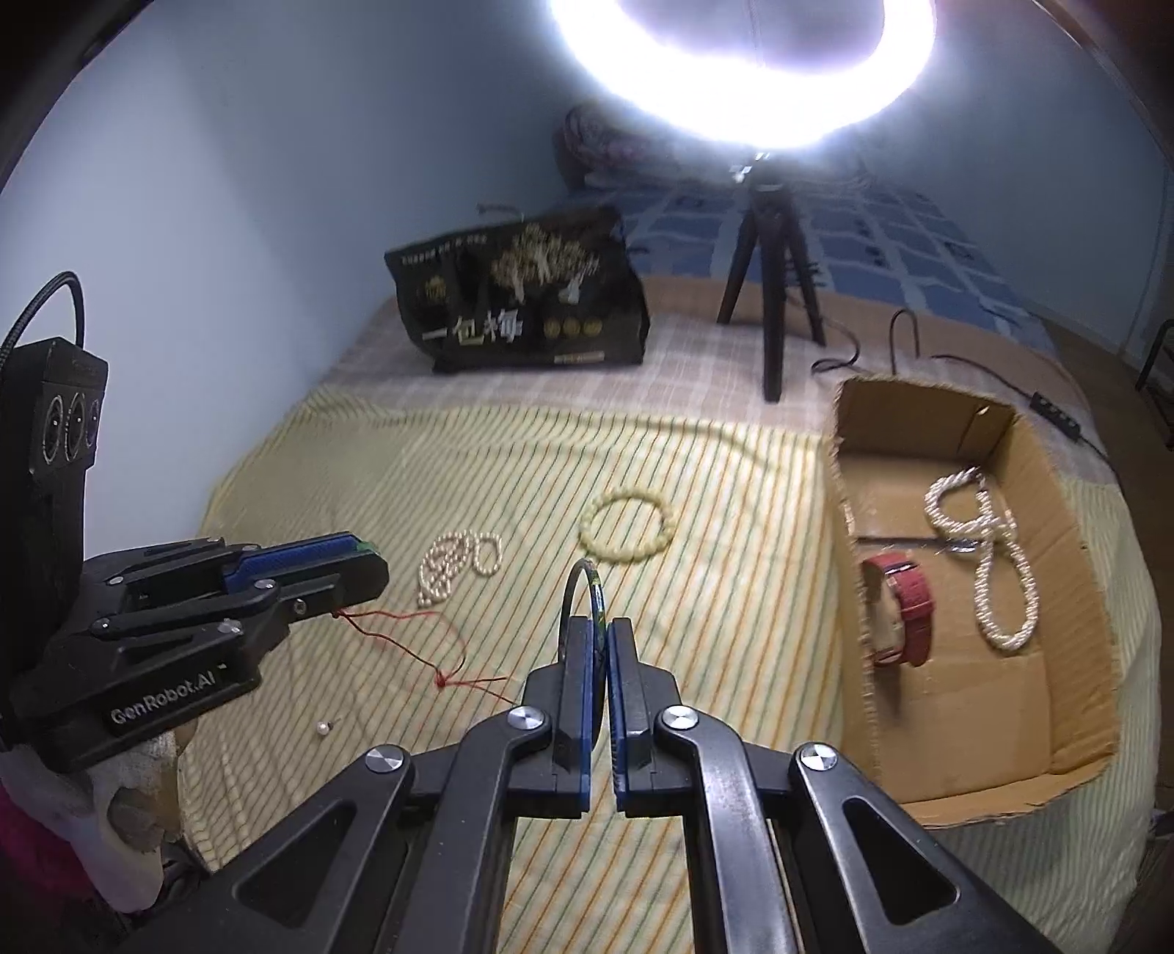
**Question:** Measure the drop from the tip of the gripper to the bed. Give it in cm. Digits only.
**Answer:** 11.7

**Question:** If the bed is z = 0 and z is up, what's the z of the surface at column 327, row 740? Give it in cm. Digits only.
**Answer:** 0.0

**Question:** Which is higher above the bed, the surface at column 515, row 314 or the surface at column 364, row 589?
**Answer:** surface at column 364, row 589

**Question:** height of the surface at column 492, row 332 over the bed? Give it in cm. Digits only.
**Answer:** 4.1

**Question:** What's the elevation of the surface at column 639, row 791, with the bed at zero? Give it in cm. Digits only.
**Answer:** 16.1

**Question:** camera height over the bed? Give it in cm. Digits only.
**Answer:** 24.0

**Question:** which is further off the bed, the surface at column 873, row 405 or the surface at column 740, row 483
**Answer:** surface at column 873, row 405

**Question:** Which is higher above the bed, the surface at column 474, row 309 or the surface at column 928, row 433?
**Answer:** surface at column 474, row 309

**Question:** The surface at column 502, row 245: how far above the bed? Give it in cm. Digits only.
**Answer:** 12.4

